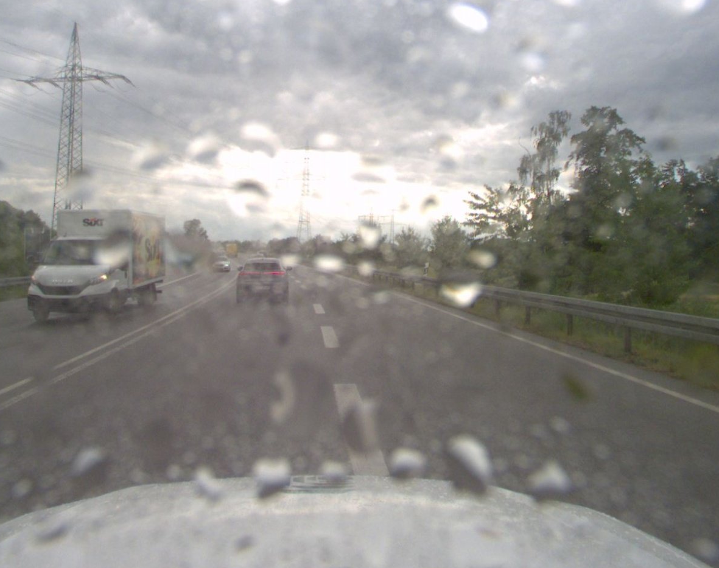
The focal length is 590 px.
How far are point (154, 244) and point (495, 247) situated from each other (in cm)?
1740

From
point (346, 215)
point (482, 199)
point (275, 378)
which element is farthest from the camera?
point (346, 215)

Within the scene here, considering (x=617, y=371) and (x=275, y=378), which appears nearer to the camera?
(x=275, y=378)

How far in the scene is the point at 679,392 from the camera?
22.5 feet

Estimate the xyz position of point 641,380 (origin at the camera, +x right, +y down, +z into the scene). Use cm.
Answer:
(328, 110, 742)

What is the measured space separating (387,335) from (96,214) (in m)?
10.5

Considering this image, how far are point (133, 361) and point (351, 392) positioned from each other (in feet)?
12.6

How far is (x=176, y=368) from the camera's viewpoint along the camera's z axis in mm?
7993

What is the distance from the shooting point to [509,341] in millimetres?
10702

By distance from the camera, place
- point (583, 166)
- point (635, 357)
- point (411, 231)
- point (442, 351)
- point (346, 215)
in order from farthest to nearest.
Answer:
point (346, 215)
point (583, 166)
point (411, 231)
point (442, 351)
point (635, 357)

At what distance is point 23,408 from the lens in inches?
236

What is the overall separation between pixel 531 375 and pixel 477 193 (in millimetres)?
23518

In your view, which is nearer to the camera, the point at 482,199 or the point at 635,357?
the point at 635,357

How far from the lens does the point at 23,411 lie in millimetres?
5684

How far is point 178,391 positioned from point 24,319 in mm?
10235

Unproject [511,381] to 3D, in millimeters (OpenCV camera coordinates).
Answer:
(1793, 1142, 7442)

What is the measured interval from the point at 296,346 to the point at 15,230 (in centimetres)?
2524

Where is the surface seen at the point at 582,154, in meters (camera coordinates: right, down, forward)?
(21.49, -12.63, 59.85)

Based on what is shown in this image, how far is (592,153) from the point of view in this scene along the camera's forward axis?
5530 centimetres

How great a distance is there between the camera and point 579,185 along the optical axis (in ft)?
187

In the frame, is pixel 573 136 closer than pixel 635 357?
No

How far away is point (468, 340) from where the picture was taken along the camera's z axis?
35.3ft

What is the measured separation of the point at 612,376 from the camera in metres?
7.69
